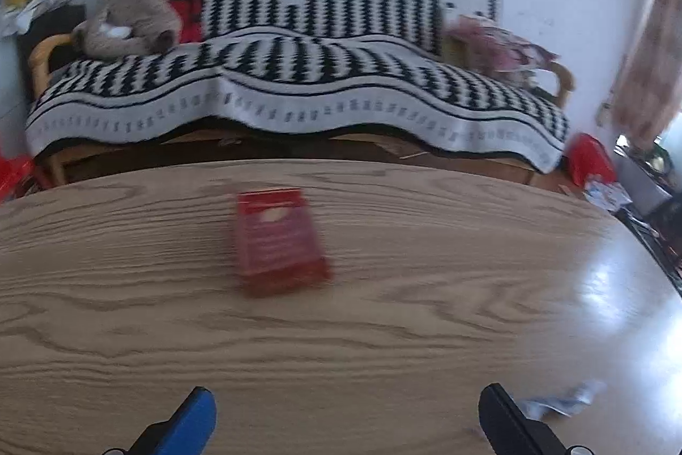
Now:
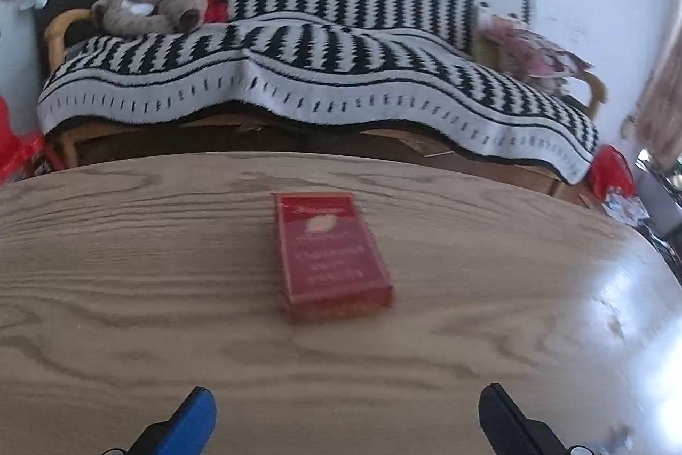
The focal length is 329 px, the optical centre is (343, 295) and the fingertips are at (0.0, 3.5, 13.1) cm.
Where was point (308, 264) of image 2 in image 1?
[259, 246]
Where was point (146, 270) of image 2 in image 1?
[130, 264]
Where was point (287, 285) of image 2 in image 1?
[241, 265]
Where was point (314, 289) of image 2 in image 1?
[263, 265]
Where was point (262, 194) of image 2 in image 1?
[229, 196]
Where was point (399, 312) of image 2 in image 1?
[344, 284]
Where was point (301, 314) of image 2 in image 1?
[257, 288]
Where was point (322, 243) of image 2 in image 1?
[272, 229]
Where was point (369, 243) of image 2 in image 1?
[312, 227]
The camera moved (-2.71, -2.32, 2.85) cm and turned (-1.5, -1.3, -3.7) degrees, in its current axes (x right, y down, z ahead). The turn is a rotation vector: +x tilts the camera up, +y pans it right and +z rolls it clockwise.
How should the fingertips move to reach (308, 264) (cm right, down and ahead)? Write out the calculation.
Same point in image 1: (259, 246)
Lens distortion: small
Without the rotation = (259, 246) rotated by (1.5, 1.3, 3.7) degrees = (270, 232)
Shift in x = 270 - 308 = -38 px
Pixels from centre = 270 - 343 = -73 px
Depth = (focal length × move right - pixels from centre × move ahead) / shift = (329 × (-2.71) - (-73) × 2.85) / (-38) = (-891.59 - (-208.05)) / (-38) = -683.54 / (-38) = 18.0 cm
Right of the camera = (x - centre x) × depth / focal length = (308 - 343) × 18.0 / 329 = -1.9 cm
Down from the camera = (y - centre y) × depth / focal length = (264 - 295) × 18.0 / 329 = -1.7 cm
Offset = (right, down, depth) - fingertips = (-1.9, -1.7, 18.0) - (0.0, 3.5, 13.1) = (-1.9, -5.2, 4.9) cm
Would the fingertips close on that exact spot? no
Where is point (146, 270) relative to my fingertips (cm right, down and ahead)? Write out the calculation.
Same point in image 1: (130, 264)
Lens distortion: too large to triangulate
Depth by eye ≈ 18.4 cm
Right of the camera ≈ -12.7 cm
Down from the camera ≈ -1.6 cm
Offset = (right, down, depth) - fingertips = (-12.7, -1.6, 18.4) - (0.0, 3.5, 13.1) = (-12.7, -5.1, 5.3) cm
Would the fingertips close on that exact spot? no
